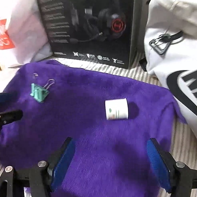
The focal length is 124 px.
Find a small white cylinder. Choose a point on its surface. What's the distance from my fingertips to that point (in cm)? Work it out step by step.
Where the fingertips would meet: at (112, 141), depth ≈ 12.9 cm
Small white cylinder: at (116, 109), depth ≈ 17.4 cm
Forward = object depth − fingertip depth = 17.4 − 12.9 = 4.5 cm
Right of the fingertips ≈ 0.7 cm
Down from the fingertips ≈ -3.3 cm
Distance = √(forward² + right² + down²) = √(4.5² + 0.7² + (-3.3)²) = 5.6 cm
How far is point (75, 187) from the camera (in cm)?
13.9
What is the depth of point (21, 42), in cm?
20.9
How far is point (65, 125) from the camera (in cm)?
18.9
